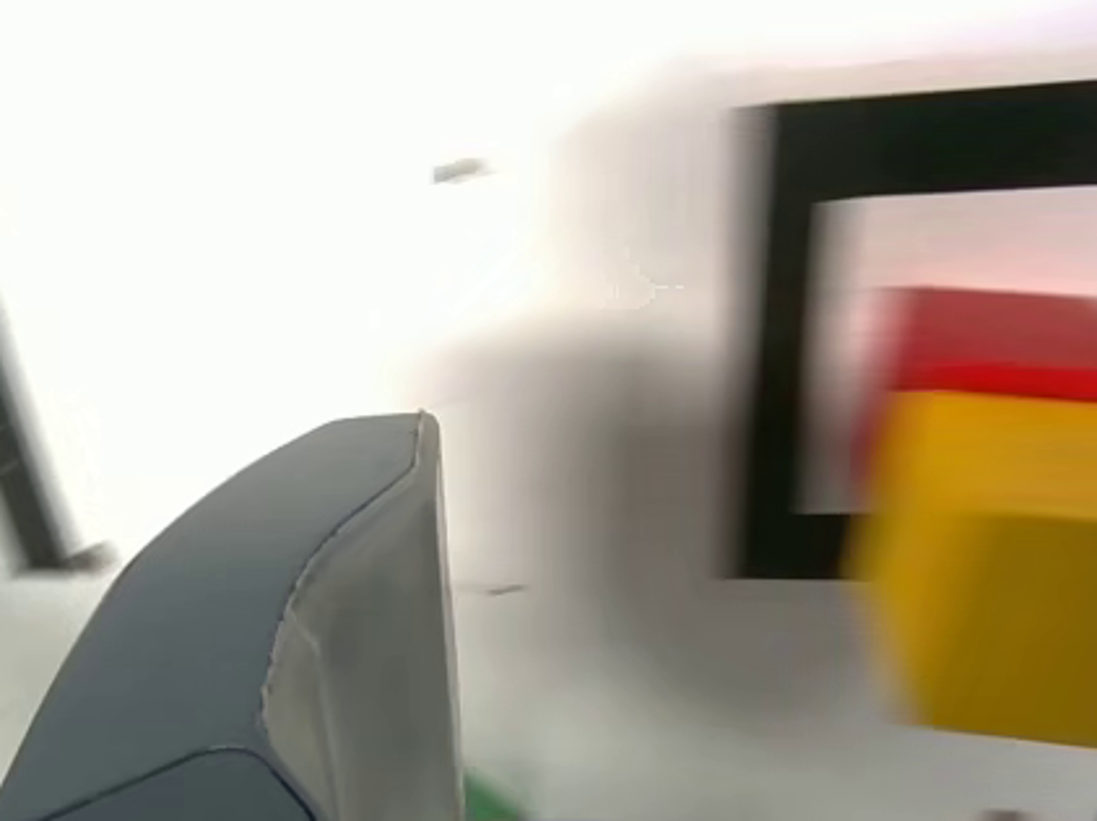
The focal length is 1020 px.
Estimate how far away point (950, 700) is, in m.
0.155
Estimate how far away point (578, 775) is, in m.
0.283
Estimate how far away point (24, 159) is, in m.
0.220
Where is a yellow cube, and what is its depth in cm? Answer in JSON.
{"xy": [1038, 544], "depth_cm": 14.0}
